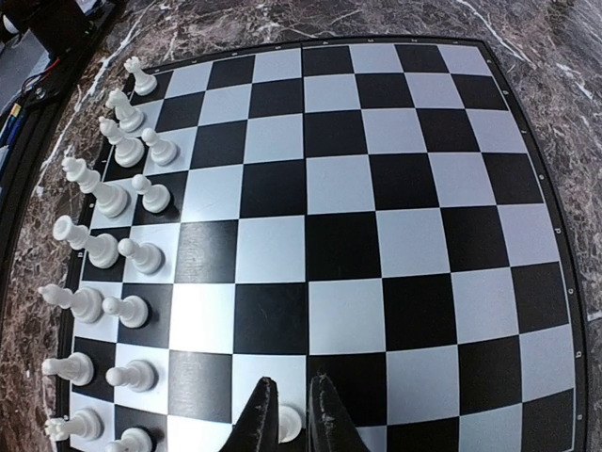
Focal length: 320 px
Question: As seen in the photo, which lies farther from the camera: the spot at x=232, y=238 or the spot at x=338, y=376?
Answer: the spot at x=232, y=238

Question: As seen in the photo, which lies farther from the camera: the spot at x=281, y=102 or the spot at x=415, y=279?
Answer: the spot at x=281, y=102

Question: As seen in the photo, which lies farther from the camera: the spot at x=175, y=346 or the spot at x=12, y=222?
Answer: the spot at x=12, y=222

Question: How far from the spot at x=281, y=102 is the spot at x=232, y=238?
Answer: roughly 87 mm

